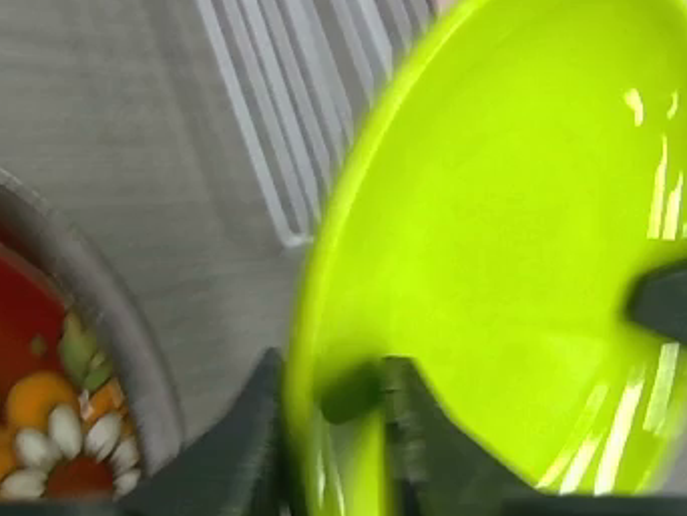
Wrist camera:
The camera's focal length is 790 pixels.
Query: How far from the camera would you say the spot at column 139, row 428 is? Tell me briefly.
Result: The depth of the spot at column 139, row 428 is 10 in.
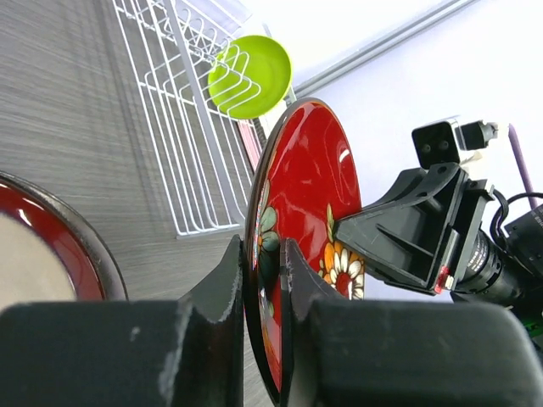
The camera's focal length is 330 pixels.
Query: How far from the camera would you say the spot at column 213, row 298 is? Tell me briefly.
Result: The depth of the spot at column 213, row 298 is 3 in.
